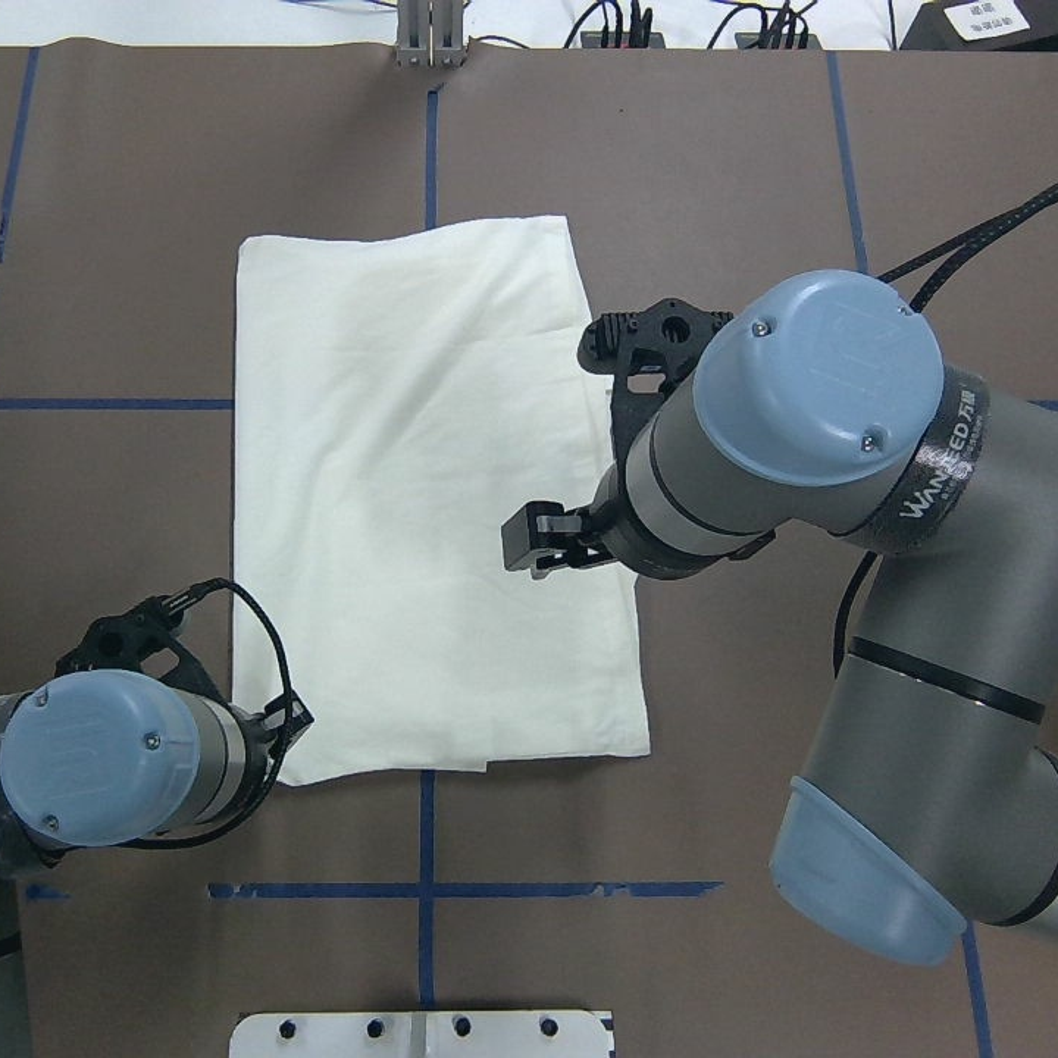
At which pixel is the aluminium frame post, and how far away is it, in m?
(429, 34), 0.992 m
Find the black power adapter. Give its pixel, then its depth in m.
(930, 25), 1.125 m
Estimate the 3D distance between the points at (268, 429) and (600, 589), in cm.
30.9
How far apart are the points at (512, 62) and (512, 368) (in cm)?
35.0
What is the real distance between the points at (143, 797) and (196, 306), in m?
0.592
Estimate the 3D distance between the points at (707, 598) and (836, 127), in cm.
51.7
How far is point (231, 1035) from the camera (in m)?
0.712
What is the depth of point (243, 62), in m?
1.029
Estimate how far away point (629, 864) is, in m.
0.765
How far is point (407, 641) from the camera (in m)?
0.816
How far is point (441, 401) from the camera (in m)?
0.896
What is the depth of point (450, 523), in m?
0.853
